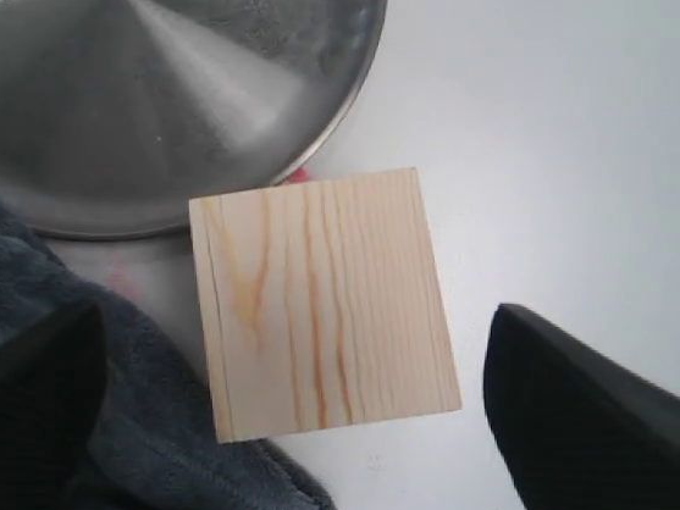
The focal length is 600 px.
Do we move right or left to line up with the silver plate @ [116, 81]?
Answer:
The answer is left.
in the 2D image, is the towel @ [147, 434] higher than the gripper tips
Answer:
No.
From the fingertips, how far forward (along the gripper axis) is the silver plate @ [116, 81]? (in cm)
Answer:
Estimated 19 centimeters.
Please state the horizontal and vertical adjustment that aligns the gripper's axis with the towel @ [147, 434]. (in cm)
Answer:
Move the gripper 6 centimeters left and 9 centimeters down.
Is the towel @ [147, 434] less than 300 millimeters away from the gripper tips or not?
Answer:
yes
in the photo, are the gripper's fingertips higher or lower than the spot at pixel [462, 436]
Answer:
The gripper's fingertips are higher in the photo.
